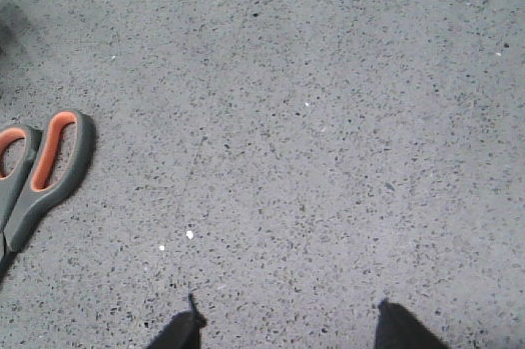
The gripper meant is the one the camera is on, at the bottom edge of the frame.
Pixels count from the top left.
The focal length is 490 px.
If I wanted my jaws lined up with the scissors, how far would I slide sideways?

0.165 metres left

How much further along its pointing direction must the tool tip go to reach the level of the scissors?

0.200 metres

